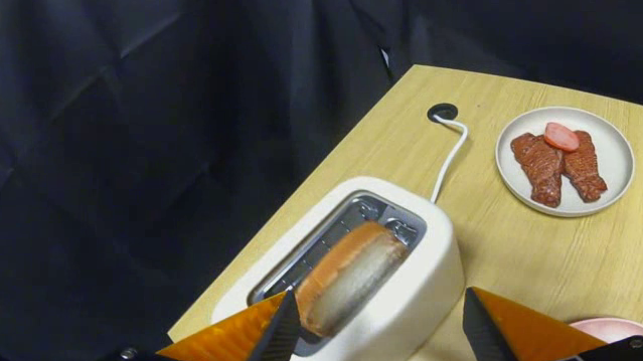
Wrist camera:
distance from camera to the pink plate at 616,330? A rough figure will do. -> Somewhere near 192mm.
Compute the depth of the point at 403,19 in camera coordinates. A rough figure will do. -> The depth is 834mm.
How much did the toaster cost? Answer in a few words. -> Can't tell from the photo.
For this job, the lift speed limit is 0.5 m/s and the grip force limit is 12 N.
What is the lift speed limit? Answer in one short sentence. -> The lift speed limit is 0.5 m/s.
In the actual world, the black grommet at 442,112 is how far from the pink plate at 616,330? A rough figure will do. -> About 489mm.
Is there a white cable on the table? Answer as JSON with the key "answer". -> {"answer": "yes"}
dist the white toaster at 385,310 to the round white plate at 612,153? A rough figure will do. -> I'd say 414mm.
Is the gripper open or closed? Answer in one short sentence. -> The gripper is open.
